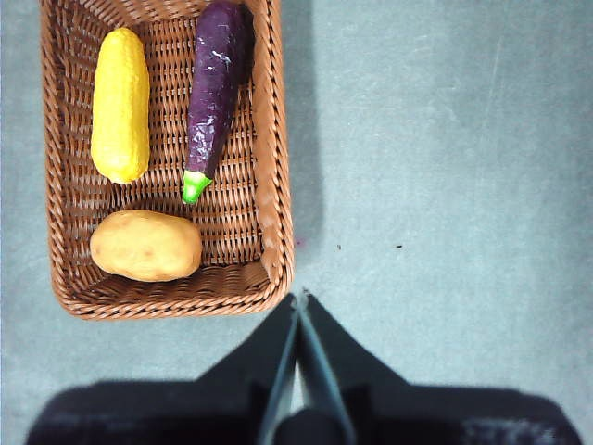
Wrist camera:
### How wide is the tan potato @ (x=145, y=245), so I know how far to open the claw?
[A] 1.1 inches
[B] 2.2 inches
B

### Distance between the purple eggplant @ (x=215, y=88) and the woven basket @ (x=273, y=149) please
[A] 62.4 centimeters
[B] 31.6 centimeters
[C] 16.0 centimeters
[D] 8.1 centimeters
D

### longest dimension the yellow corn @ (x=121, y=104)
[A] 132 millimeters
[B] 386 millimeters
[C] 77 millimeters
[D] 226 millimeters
A

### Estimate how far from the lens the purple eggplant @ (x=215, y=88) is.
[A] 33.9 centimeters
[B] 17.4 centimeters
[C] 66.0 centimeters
A

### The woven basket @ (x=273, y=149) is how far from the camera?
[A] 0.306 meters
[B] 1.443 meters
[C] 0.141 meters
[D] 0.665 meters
A

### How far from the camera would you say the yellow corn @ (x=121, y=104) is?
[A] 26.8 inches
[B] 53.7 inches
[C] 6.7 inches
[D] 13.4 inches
D

